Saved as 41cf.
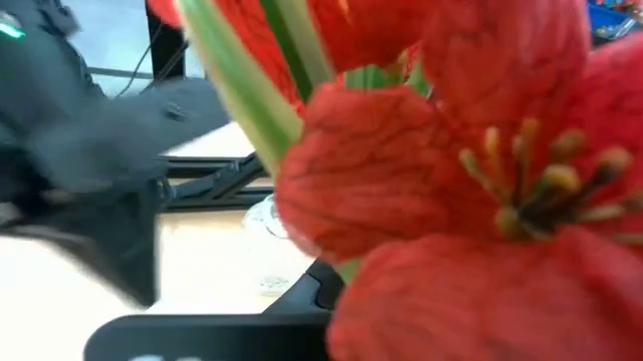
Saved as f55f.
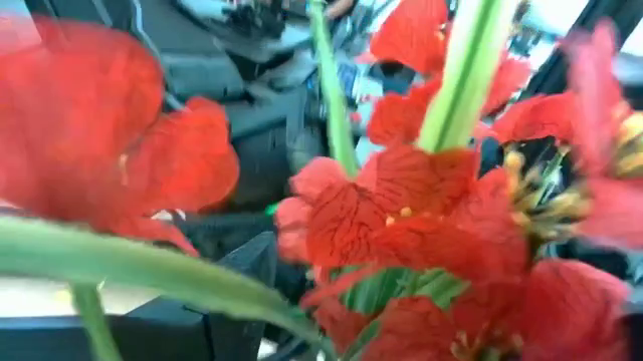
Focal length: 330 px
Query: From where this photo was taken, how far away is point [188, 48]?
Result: Maybe 23.0cm.
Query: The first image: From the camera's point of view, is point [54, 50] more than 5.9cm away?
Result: yes
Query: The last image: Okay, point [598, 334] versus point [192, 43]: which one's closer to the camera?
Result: Point [598, 334] is in front.
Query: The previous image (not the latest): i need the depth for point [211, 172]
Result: That's 39.8cm.
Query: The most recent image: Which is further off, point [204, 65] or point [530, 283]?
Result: Point [204, 65] is the more distant one.
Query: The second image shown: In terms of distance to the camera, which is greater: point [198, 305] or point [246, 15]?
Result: Point [246, 15], I'd say.
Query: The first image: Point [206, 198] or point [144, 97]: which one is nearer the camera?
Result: Point [144, 97].
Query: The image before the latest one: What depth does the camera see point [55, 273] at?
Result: It's about 29.3cm away.
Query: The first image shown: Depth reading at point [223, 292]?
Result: Estimated at 32.0cm.
